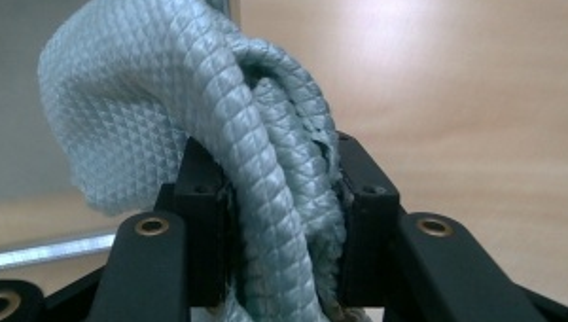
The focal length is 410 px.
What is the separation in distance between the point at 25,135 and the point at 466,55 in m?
0.241

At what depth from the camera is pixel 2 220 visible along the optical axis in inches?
6.46

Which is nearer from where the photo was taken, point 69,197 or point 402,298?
point 402,298

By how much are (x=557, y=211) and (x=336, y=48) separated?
0.131 meters

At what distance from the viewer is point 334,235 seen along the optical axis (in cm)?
8.0

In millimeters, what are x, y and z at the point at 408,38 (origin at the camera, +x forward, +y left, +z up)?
(248, -72, 72)

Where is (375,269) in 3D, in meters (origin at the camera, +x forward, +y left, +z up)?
(0.079, -0.017, -0.020)

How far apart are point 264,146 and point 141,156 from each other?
44 millimetres

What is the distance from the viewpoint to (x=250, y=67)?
88 mm

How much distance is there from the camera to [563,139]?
21.1 centimetres

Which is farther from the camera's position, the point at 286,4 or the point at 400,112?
the point at 286,4

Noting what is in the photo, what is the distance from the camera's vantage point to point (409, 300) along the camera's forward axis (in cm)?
6.8

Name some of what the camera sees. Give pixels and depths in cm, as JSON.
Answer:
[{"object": "cloth", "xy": [158, 84], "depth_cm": 8.9}]

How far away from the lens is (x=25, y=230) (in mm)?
162

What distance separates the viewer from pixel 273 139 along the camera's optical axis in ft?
0.282

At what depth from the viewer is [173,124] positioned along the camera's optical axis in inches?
3.87

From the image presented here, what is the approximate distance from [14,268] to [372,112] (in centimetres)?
17.5

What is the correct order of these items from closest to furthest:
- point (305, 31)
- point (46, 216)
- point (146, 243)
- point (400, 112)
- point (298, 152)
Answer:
point (146, 243) → point (298, 152) → point (46, 216) → point (400, 112) → point (305, 31)
